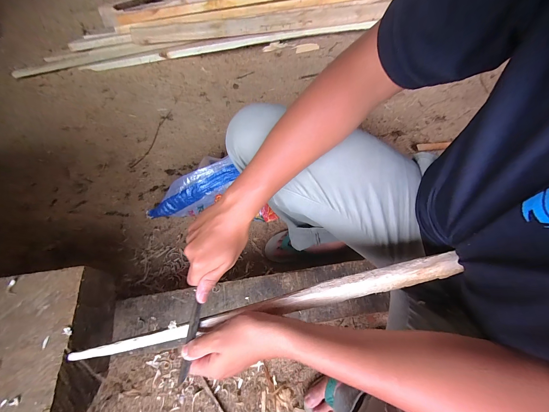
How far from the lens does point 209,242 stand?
0.311 m

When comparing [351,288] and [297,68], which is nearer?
[351,288]

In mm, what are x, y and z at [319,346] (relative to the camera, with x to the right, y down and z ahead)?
(48, 150, 248)

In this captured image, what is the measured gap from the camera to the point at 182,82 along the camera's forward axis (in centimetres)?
115.4

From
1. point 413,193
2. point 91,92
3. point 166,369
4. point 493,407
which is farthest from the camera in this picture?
point 91,92

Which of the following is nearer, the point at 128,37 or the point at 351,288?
the point at 351,288

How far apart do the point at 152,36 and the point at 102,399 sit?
4.719 feet

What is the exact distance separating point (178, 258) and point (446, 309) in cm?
62.7

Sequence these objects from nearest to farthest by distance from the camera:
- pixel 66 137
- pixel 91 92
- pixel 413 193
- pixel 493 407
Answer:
pixel 493 407 < pixel 413 193 < pixel 66 137 < pixel 91 92

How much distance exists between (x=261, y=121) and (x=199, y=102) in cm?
87.3

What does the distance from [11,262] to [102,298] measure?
50.5cm

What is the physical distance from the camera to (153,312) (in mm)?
511

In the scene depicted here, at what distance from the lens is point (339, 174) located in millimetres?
374

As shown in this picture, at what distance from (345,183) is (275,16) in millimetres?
1200

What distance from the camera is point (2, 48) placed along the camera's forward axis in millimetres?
1221

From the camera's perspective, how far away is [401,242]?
0.397m

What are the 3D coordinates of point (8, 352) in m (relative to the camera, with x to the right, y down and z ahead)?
(-0.359, 0.199, 0.313)

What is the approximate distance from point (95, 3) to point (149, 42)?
86.6 centimetres

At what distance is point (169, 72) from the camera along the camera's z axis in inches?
46.67

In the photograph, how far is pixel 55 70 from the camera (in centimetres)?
116.0

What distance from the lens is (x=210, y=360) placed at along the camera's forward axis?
0.268m

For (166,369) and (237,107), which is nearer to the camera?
(166,369)

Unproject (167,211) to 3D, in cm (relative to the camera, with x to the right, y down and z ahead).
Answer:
(-31.2, 1.7, 67.4)
